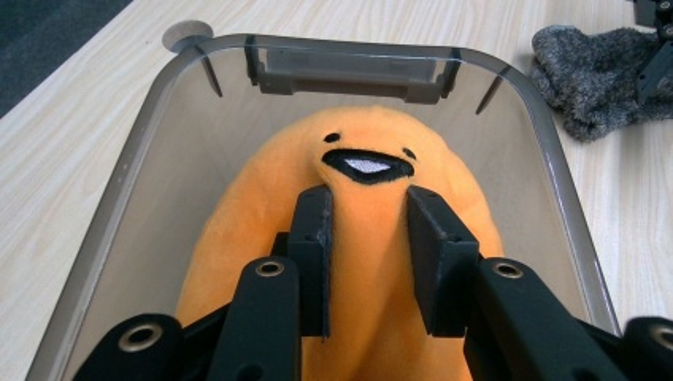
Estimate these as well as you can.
- the orange plush at (x=381, y=262) camera depth: 10 cm
- the spot at pixel (x=299, y=167)-the spot at pixel (x=213, y=121) closer to camera: the spot at pixel (x=299, y=167)
- the spot at pixel (x=84, y=200) range from camera: 26 cm
- the spot at pixel (x=135, y=245) camera depth: 12 cm
- far object the spot at pixel (x=370, y=229) vs the spot at pixel (x=478, y=310): the spot at pixel (x=370, y=229)
- the spot at pixel (x=161, y=37) observed depth: 34 cm
